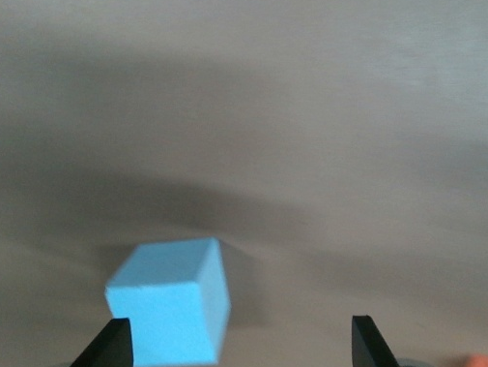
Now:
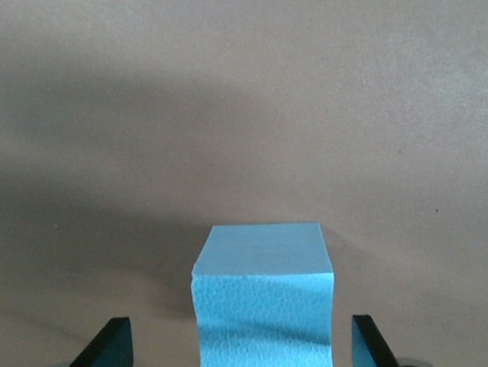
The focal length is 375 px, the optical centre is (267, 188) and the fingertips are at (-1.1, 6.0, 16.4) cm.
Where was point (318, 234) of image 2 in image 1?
[206, 249]
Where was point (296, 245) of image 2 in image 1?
[185, 259]
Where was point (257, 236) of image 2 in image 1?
[164, 253]
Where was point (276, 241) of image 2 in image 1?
[174, 257]
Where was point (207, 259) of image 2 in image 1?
[118, 276]
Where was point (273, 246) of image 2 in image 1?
[169, 261]
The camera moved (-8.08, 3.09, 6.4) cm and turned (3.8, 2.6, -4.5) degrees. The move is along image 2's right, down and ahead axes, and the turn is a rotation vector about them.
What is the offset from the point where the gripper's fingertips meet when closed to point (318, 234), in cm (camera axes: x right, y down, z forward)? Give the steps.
In image 1: (206, 249)
Lens distortion: small
Corrected for the turn = (206, 249) rotated by (-3.8, -2.6, 4.5) degrees = (182, 270)
Disparity in x = 182 - 318 = -136 px
Pixels from centre = 182 - 267 = -85 px
Depth = (focal length · move right - pixels from centre · move ahead) / disparity = (375 · (-8.08) - (-85) · 6.4) / (-136) = (-3030 - (-544)) / (-136) = -2486 / (-136) = 18.3 cm
Right of the camera = (x - centre x) · depth / focal length = (318 - 267) · 18.3 / 375 = 2.5 cm
Down from the camera = (y - centre y) · depth / focal length = (234 - 188) · 18.3 / 375 = 2.2 cm
From the fingertips = (right, down, depth) - fingertips = (2.5, 2.2, 18.3) - (-1.1, 6.0, 16.4) = (3.6, -3.8, 1.9) cm
Between the fingers? no
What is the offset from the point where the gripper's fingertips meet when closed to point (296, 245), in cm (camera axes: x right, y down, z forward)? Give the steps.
In image 1: (185, 259)
Lens distortion: small
Corrected for the turn = (185, 259) rotated by (-3.8, -2.6, 4.5) degrees = (159, 279)
Disparity in x = 159 - 296 = -137 px
Pixels from centre = 159 - 267 = -108 px
Depth = (focal length · move right - pixels from centre · move ahead) / disparity = (375 · (-8.08) - (-108) · 6.4) / (-137) = (-3030 - (-691.2)) / (-137) = -2338.8 / (-137) = 17.1 cm
Right of the camera = (x - centre x) · depth / focal length = (296 - 267) · 17.1 / 375 = 1.3 cm
Down from the camera = (y - centre y) · depth / focal length = (245 - 188) · 17.1 / 375 = 2.6 cm
From the fingertips = (right, down, depth) - fingertips = (1.3, 2.6, 17.1) - (-1.1, 6.0, 16.4) = (2.4, -3.4, 0.7) cm
Between the fingers? no
